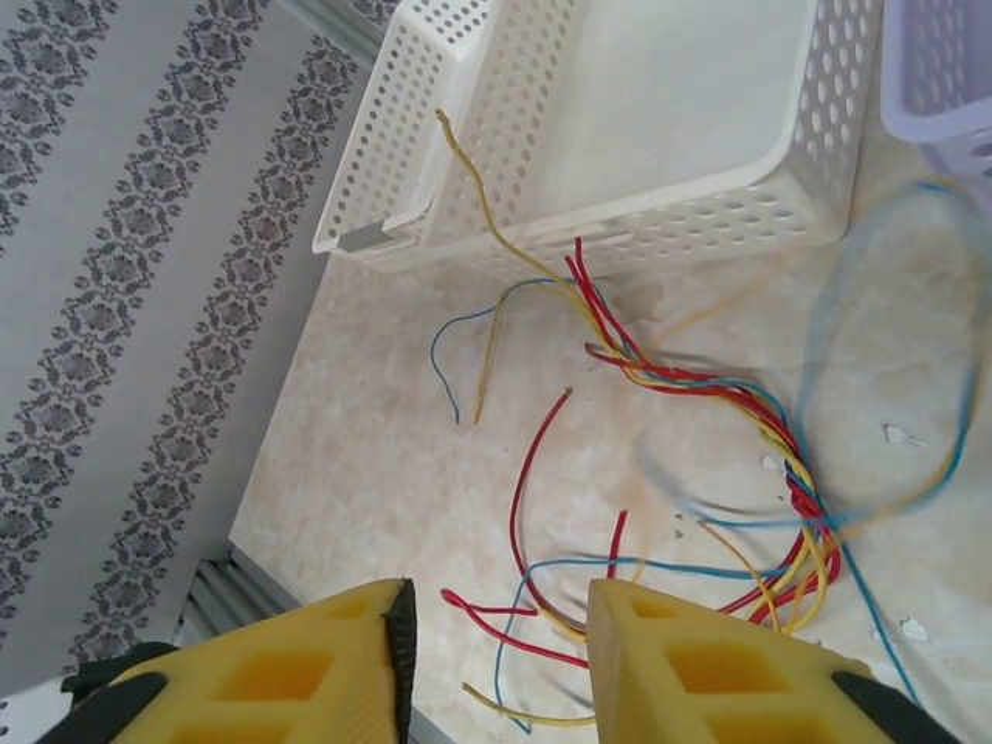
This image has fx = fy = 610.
in-hand camera vertical offset from the gripper's centerline to the lilac basket at (935, 39) = up: 0.088 metres
the lilac basket at (935, 39) left/right from fingers = right: 0.164 metres
tool tip to the lilac basket at (935, 39) along axis = 0.188 metres
the white basket at (662, 130) up/down from approach axis (gripper frame) = up: 0.046 metres
fingertip advance needed to reach the white basket at (662, 130) = 0.355 metres
the white basket at (662, 130) left-right relation to gripper = right
